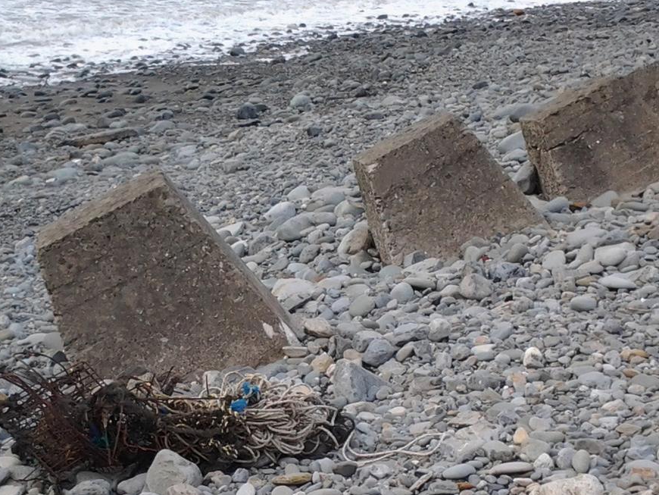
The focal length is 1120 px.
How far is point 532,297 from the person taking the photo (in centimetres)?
481

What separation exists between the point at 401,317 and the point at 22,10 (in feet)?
38.4

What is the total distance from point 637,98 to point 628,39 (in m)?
5.64

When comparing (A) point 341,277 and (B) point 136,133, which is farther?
(B) point 136,133

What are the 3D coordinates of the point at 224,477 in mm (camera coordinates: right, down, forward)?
(-339, 742, 3572)

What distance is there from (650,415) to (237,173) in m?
4.48

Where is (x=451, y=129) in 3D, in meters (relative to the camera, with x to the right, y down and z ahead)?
(0.60, -0.58, 5.64)

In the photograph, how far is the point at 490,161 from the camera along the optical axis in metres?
5.72

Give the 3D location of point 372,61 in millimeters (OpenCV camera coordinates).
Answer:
(438, -1948, 11933)

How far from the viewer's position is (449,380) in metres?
4.10

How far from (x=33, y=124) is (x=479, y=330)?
5.97m

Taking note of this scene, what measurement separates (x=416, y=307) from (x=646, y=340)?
1.05m

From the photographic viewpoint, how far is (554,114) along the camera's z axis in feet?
20.3

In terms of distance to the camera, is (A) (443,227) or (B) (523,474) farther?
(A) (443,227)

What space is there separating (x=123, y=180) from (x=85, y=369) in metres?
4.07

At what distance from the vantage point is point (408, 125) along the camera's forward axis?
854 centimetres

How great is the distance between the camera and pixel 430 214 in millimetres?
5530

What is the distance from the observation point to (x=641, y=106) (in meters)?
6.40

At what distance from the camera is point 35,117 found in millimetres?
9680

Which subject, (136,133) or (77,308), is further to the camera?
(136,133)

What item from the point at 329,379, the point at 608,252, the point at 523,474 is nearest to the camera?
the point at 523,474

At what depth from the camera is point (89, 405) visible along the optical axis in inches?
144

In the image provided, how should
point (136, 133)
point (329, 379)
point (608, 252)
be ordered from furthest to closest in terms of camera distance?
1. point (136, 133)
2. point (608, 252)
3. point (329, 379)
